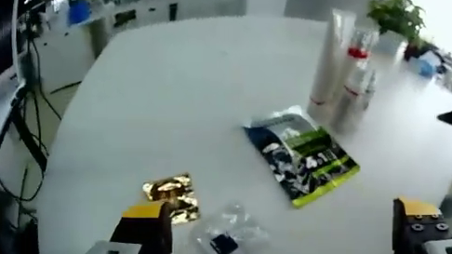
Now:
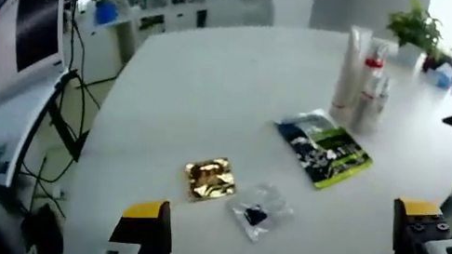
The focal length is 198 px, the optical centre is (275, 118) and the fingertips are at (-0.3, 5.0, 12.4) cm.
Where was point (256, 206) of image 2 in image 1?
[224, 234]
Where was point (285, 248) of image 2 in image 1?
out of view
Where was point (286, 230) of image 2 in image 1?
out of view
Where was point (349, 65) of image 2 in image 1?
[329, 56]
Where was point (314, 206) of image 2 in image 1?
[293, 228]
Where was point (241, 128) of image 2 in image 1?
[205, 135]
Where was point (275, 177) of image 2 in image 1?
[246, 194]
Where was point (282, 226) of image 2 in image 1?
out of view
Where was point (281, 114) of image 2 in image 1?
[251, 116]
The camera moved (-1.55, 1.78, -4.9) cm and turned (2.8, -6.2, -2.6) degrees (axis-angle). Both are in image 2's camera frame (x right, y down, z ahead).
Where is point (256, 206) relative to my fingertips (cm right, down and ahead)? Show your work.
Match in image 1: (224, 234)
Lens distortion: too large to triangulate
Estimated depth ~ 22.1 cm
Right of the camera ~ -2.3 cm
Down from the camera ~ 10.7 cm
Offset = (right, down, depth) - fingertips = (-2.3, 10.7, 22.1) - (-0.3, 5.0, 12.4) = (-2.0, 5.7, 9.7) cm
Between the fingers? no
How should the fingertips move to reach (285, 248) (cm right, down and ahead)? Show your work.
Match in image 1: out of view, so can't triangulate
Estimated depth ~ 18.1 cm
Right of the camera ~ 1.1 cm
Down from the camera ~ 14.2 cm
Offset = (right, down, depth) - fingertips = (1.1, 14.2, 18.1) - (-0.3, 5.0, 12.4) = (1.4, 9.2, 5.7) cm
Between the fingers? no
